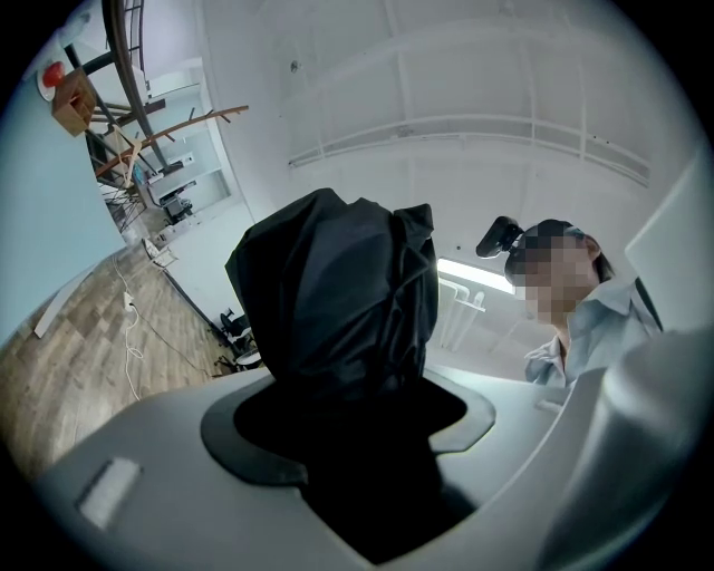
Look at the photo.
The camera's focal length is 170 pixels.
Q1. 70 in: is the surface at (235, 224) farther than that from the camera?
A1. Yes.

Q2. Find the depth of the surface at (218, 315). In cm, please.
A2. 314 cm.

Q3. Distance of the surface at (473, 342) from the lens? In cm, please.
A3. 242 cm.

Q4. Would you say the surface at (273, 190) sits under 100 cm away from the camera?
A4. No.

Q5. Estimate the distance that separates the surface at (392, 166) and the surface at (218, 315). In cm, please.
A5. 439 cm.

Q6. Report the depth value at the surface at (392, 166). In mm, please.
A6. 2084 mm.

